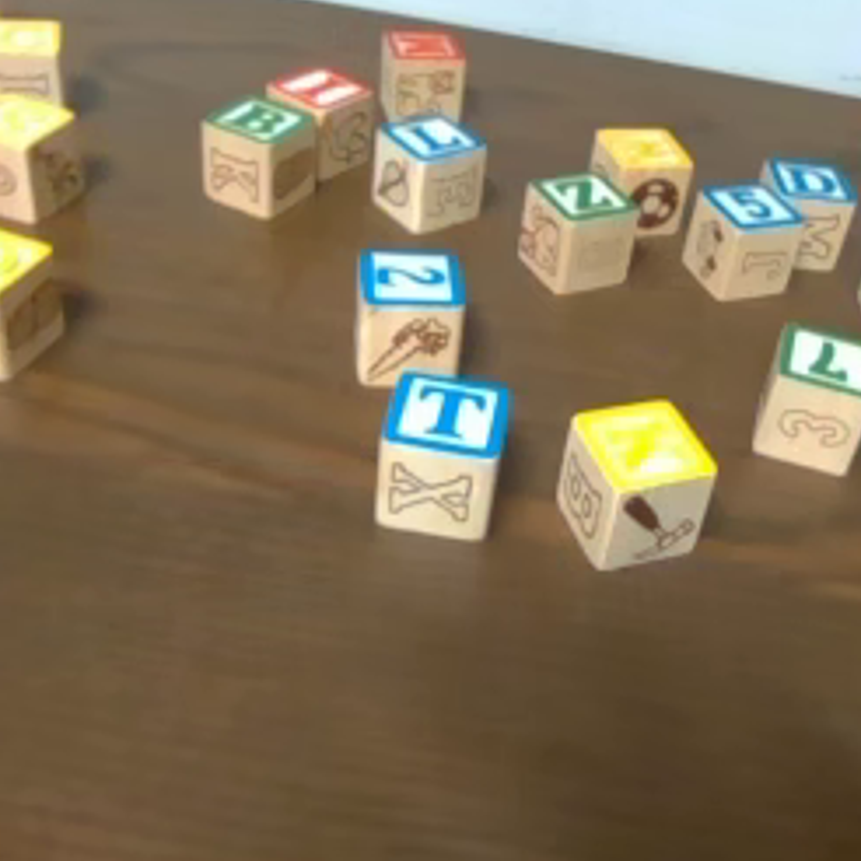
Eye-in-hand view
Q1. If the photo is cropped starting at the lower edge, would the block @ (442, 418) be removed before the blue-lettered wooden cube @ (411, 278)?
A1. yes

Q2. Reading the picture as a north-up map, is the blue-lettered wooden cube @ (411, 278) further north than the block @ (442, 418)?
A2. yes

